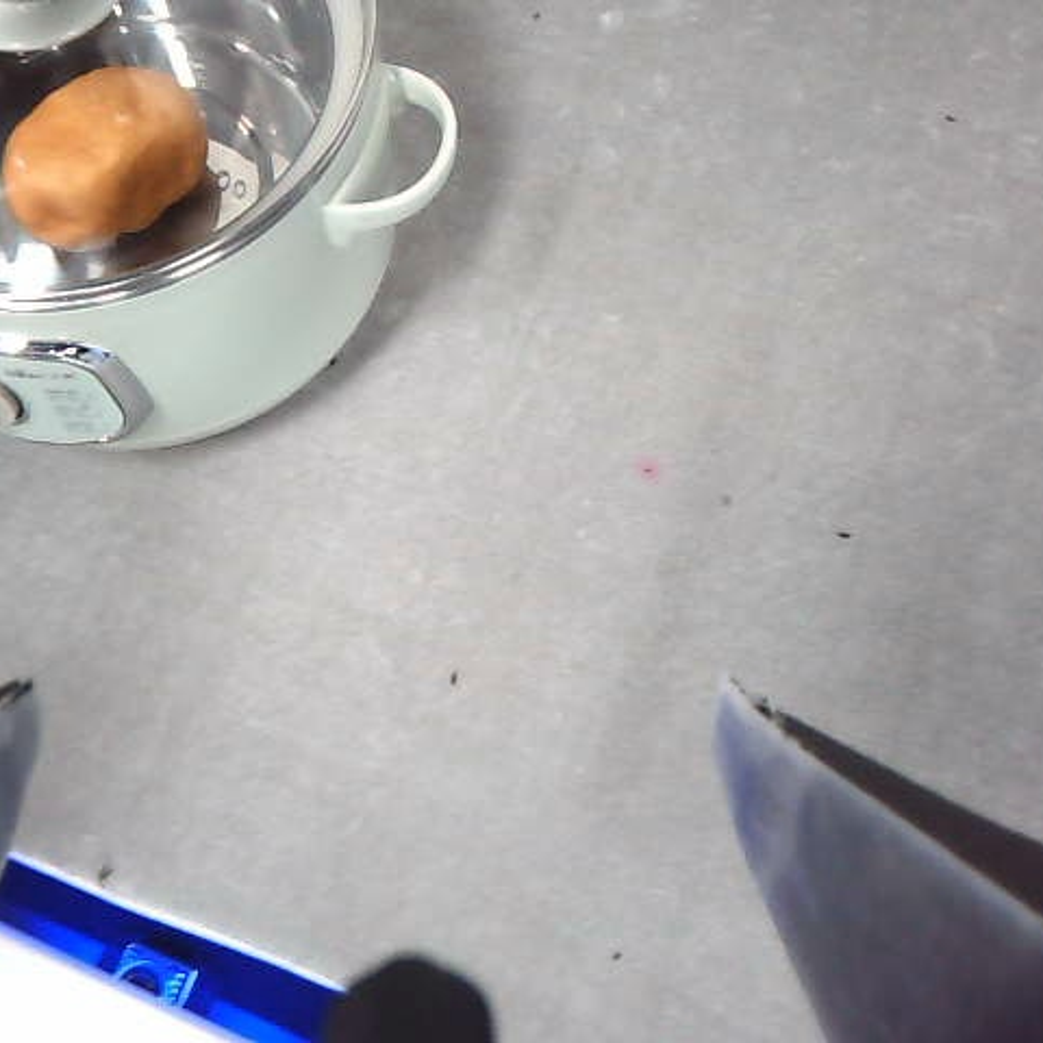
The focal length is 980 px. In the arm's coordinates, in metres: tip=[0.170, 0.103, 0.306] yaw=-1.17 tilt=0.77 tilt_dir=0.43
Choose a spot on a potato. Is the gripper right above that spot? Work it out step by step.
Potato: pixel (103, 155)
Spot straight below the gripper: (407, 877)
Offset right in the image ≈ -0.122 m
Offset up in the image ≈ 0.263 m
Image right, in the arm's axes = (cos(yaw), sin(yaw)) = (cos(-1.17), sin(-1.17)) = (0.390, -0.921)
Image up, in the arm's axes = (-sin(yaw), cos(yaw)) = (0.921, 0.390)
Move = offset right * image right + offset up * image up = -0.122 * (0.390, -0.921) + 0.263 * (0.921, 0.390) = (0.195, 0.215) m
Goal = tip + move = (0.170, 0.103) + (0.195, 0.215) = (0.365, 0.318) m
Distance to move = sqrt(0.195^2 + 0.215^2) = 0.290 m
Lined up (within 0.02 m)? 0.290 >= 0.02, so no
